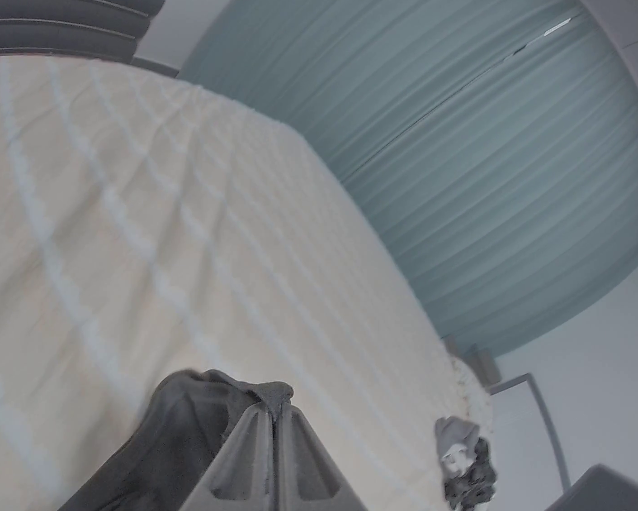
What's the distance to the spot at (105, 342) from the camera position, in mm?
111
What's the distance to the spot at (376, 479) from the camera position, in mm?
249
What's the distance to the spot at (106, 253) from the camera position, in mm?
143
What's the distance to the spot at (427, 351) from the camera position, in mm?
868
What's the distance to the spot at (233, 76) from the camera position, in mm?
1459
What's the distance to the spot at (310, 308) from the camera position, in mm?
347
